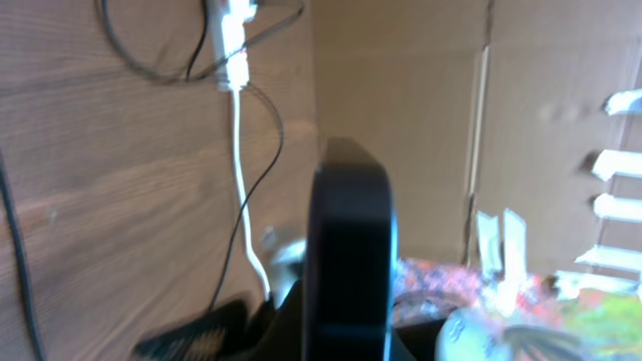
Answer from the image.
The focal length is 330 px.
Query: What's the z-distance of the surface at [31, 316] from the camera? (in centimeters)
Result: 28.6
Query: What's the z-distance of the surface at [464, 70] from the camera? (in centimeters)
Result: 81.7
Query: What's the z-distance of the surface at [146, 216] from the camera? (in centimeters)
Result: 40.2
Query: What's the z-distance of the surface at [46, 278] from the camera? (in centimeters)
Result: 29.7
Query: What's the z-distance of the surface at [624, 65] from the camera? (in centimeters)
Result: 72.1
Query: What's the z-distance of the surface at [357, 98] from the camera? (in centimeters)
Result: 91.7
